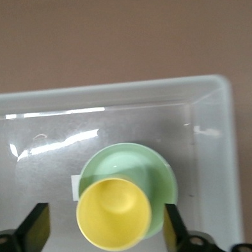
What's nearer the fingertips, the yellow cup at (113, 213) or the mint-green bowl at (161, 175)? My pick is the yellow cup.
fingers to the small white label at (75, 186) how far That's about 19.0 centimetres.
